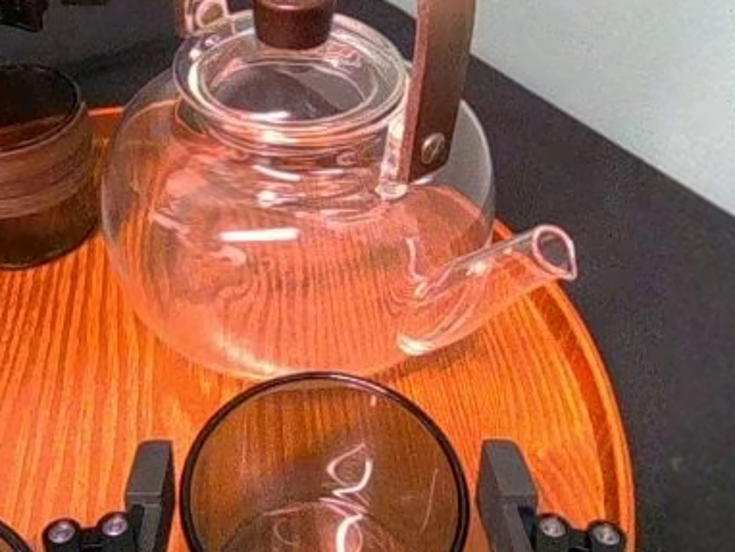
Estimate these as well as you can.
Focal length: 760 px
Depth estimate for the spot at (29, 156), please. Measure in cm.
It's roughly 27.2 cm from the lens.

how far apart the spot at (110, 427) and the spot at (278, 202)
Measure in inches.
Roughly 3.8 in.

